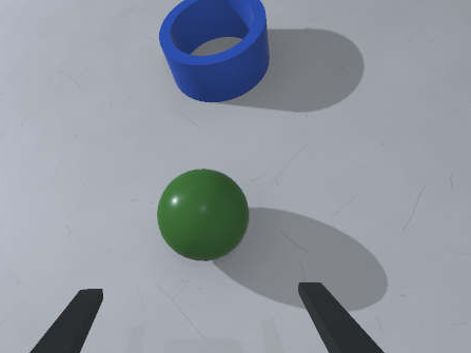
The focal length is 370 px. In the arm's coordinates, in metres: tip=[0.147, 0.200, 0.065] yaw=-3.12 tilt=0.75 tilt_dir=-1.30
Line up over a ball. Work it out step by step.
Ball: pixel (202, 215)
Spot straight below the gripper: (249, 336)
Gap right in the picture ≈ -0.017 m
Gap up in the picture ≈ 0.065 m
Picture right, in the arm's axes = (cos(yaw), sin(yaw)) = (cos(-3.12), sin(-3.12)) = (-1.000, -0.022)
Picture up, in the arm's axes = (-sin(yaw), cos(yaw)) = (0.022, -1.000)
Move = gap right · picture right + gap up · picture up = -0.017 · (-1.000, -0.022) + 0.065 · (0.022, -1.000) = (0.018, -0.065) m
Goal = tip + move = (0.147, 0.200) + (0.018, -0.065) = (0.165, 0.135) m
Length of the move = √(0.018² + (-0.065)²) = 0.067 m
Lined up before the move (within 0.02 m)? 0.067 ≥ 0.02, so no
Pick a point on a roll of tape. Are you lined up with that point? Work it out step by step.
Roll of tape: pixel (222, 67)
Spot straight below the gripper: (249, 336)
Gap right in the picture ≈ 0.000 m
Gap up in the picture ≈ 0.208 m
Picture right, in the arm's axes = (cos(yaw), sin(yaw)) = (cos(-3.12), sin(-3.12)) = (-1.000, -0.022)
Picture up, in the arm's axes = (-sin(yaw), cos(yaw)) = (0.022, -1.000)
Move = gap right · picture right + gap up · picture up = 0.000 · (-1.000, -0.022) + 0.208 · (0.022, -1.000) = (0.005, -0.208) m
Goal = tip + move = (0.147, 0.200) + (0.005, -0.208) = (0.152, -0.008) m
Length of the move = √(0.005² + (-0.208)²) = 0.208 m
Lined up (within 0.02 m)? 0.208 ≥ 0.02, so no
